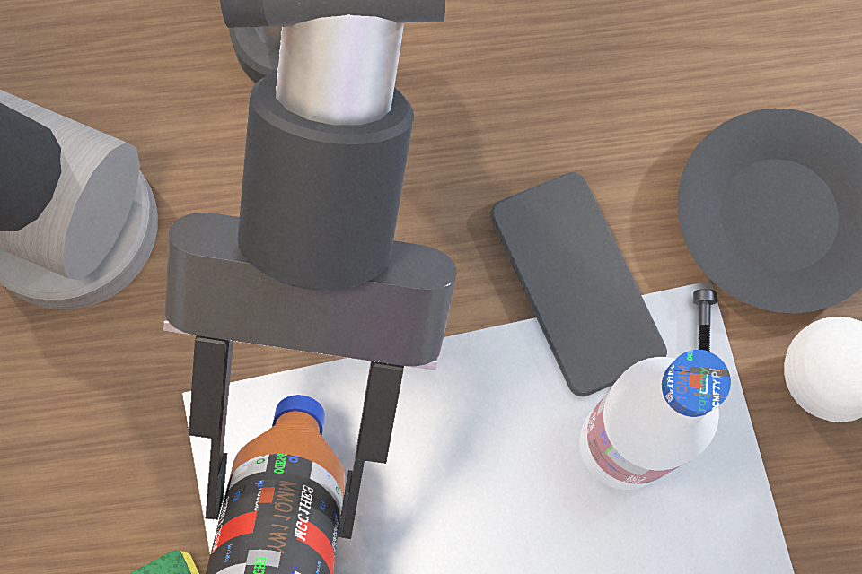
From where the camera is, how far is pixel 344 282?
0.565m

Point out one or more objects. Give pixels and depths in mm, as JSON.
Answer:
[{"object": "bottle", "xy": [282, 499], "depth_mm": 658}]

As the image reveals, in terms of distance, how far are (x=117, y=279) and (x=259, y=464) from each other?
8.41 inches

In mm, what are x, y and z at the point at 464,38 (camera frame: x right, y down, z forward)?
(24, -176, 905)

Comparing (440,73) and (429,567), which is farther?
(440,73)

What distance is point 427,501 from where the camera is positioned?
32.36 inches

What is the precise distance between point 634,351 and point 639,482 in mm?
100

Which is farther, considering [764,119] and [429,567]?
[764,119]

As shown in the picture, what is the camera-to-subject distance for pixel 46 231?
737mm

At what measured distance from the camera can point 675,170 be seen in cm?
88.1

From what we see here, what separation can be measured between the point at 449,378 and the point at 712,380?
0.867ft

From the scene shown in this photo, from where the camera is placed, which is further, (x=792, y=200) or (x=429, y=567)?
(x=792, y=200)

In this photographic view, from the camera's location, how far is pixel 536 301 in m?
0.847

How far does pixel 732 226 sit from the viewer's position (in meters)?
0.865

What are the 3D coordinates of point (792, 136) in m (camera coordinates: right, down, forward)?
(0.247, -0.103, 0.873)

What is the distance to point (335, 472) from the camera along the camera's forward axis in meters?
0.700

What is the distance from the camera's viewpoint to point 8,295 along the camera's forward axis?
0.857 meters

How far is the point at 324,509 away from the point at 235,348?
0.207 metres
